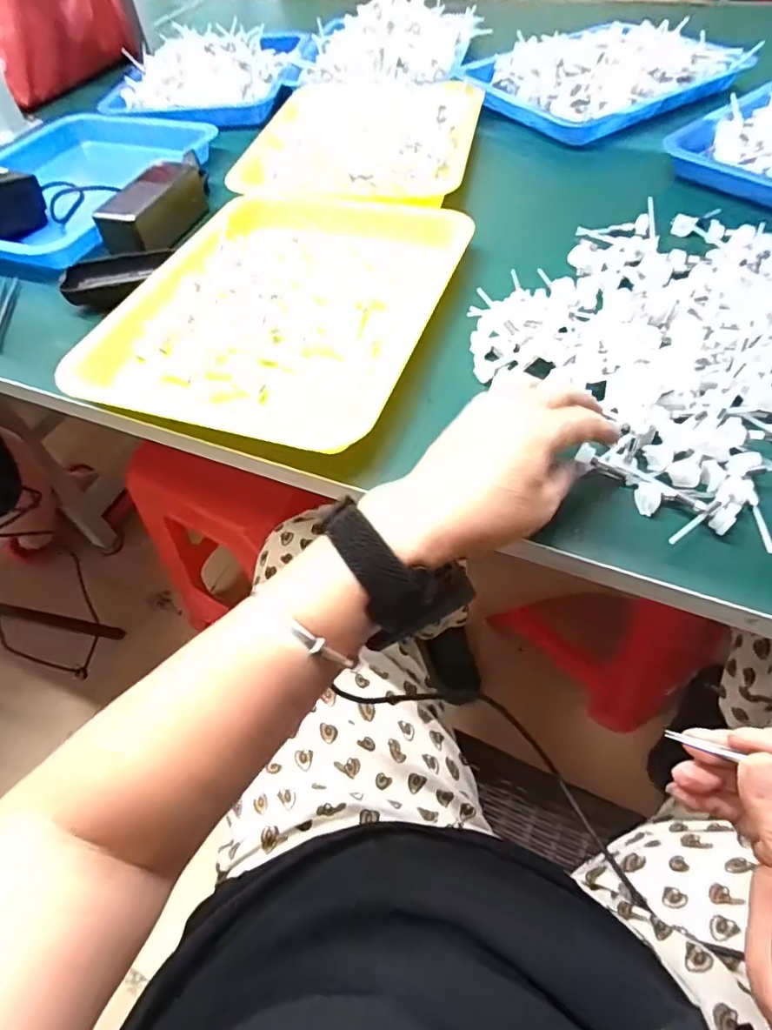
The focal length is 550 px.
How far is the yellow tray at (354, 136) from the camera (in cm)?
66.3
